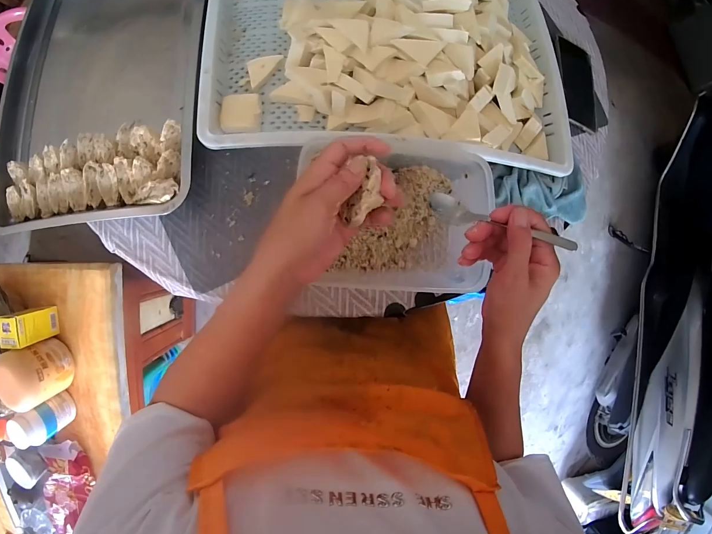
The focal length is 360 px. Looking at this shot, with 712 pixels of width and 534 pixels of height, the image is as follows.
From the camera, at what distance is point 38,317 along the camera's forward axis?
431mm

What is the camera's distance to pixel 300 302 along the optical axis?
423mm

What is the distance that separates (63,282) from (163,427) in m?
0.460

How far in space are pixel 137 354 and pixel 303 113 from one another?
57.8 cm

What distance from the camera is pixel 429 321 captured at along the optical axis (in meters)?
0.504

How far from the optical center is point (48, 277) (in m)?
0.490

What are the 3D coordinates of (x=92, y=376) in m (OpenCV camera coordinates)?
(-0.484, 0.195, 0.509)

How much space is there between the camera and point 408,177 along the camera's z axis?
404 mm

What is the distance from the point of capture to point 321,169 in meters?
0.284

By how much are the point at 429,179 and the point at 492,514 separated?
0.340 metres

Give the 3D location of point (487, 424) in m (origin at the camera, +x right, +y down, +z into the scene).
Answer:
(0.149, 0.161, 0.341)

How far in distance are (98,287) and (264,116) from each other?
1.366ft

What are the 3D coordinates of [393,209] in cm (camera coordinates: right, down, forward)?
(4.4, -6.6, 40.4)

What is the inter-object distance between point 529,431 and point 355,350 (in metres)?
1.218

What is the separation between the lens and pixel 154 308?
776 millimetres

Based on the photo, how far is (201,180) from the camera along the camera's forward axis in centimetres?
39.2

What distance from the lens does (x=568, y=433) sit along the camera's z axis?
1218 mm

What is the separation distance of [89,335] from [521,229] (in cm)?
67.6
